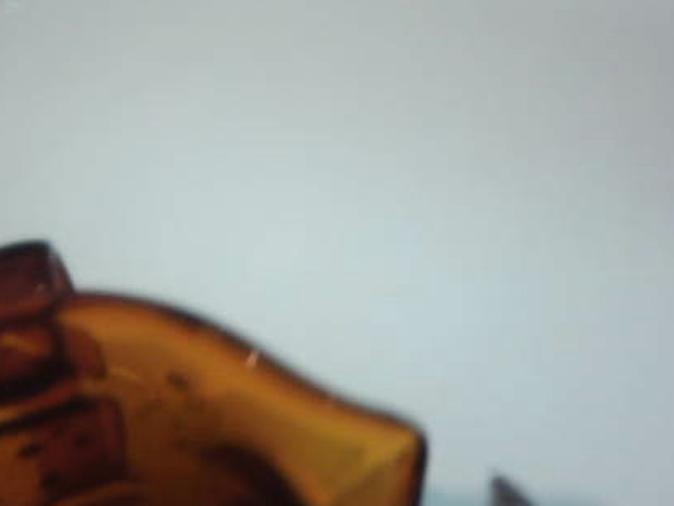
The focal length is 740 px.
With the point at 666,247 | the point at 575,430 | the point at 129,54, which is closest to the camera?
the point at 575,430

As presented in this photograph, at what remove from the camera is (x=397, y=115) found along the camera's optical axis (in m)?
0.166

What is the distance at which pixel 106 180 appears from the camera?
0.501 feet

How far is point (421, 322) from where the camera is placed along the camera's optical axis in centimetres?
13.9

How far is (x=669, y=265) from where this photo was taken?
5.83 inches

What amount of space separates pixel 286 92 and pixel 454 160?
41mm

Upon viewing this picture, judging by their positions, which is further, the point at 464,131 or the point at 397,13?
the point at 397,13

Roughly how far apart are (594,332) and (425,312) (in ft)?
0.099

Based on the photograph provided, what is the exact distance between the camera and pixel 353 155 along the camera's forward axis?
15.9 centimetres

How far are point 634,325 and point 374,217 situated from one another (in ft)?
0.167

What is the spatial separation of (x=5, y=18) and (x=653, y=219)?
6.17 inches

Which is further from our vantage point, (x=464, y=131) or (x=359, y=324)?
(x=464, y=131)

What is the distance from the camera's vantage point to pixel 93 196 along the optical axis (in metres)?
0.150

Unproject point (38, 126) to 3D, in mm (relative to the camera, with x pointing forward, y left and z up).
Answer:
(160, 67, 28)

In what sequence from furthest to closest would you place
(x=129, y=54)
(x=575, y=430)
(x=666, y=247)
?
(x=129, y=54) > (x=666, y=247) > (x=575, y=430)

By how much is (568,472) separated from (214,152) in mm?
91

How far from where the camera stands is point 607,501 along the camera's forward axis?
0.124 meters

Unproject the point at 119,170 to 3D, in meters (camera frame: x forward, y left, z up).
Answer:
(0.154, 0.046, 0.017)

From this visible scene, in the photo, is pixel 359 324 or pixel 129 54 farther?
pixel 129 54

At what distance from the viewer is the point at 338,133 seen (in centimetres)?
16.3

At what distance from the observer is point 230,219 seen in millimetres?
149

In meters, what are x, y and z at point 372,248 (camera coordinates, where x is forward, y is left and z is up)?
(0.147, -0.007, 0.001)
